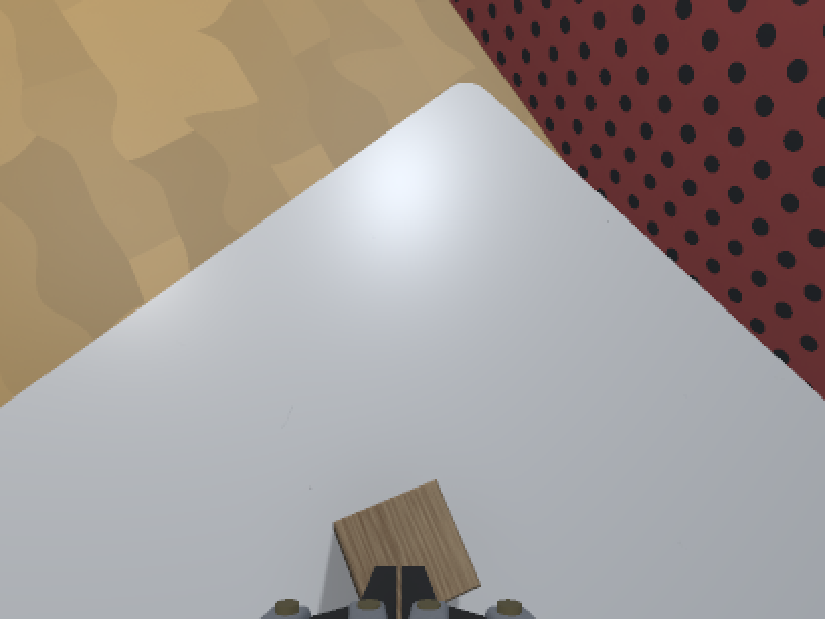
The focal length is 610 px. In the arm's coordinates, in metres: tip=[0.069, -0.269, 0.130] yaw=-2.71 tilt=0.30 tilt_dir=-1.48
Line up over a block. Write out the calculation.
Block: pixel (407, 543)
Where the gripper would land: (380, 592)
Error right in the picture ~ 0.010 m
Error up in the picture ~ 0.016 m
Picture right, in the arm's axes = (cos(yaw), sin(yaw)) = (cos(-2.71), sin(-2.71)) = (-0.908, -0.418)
Picture up, in the arm's axes = (-sin(yaw), cos(yaw)) = (0.418, -0.908)
Move = error right * picture right + error up * picture up = 0.010 * (-0.908, -0.418) + 0.016 * (0.418, -0.908) = (-0.002, -0.019) m
Goal = tip + move = (0.069, -0.269) + (-0.002, -0.019) = (0.067, -0.288) m
Length of the move = sqrt((-0.002)**2 + (-0.019)**2) = 0.019 m
Lined up before the move (within 0.02 m)? 0.019 < 0.02, so yes
